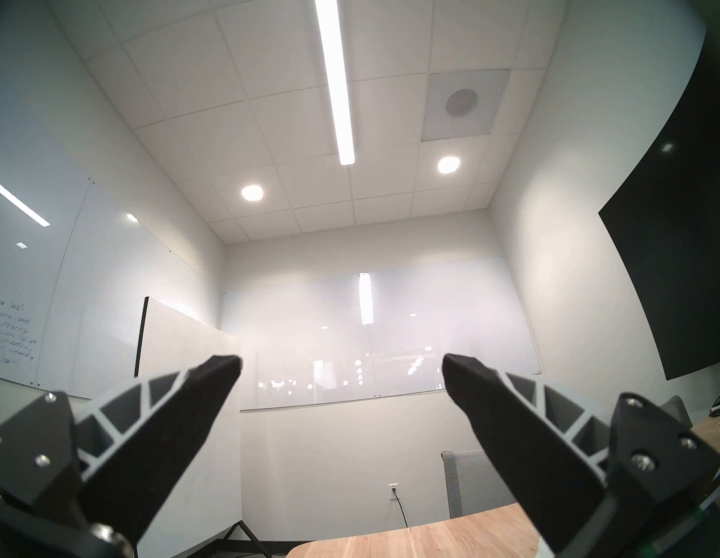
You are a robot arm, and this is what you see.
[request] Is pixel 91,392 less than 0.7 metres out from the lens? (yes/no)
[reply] No
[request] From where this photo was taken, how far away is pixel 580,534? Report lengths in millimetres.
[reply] Approx. 48 millimetres
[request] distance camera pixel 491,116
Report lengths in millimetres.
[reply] Approx. 2287 millimetres
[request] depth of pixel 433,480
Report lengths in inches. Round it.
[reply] Approx. 92 inches
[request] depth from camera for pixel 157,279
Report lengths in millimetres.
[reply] Approx. 2104 millimetres
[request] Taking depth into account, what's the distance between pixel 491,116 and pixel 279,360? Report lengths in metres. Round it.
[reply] Approx. 2.80 metres
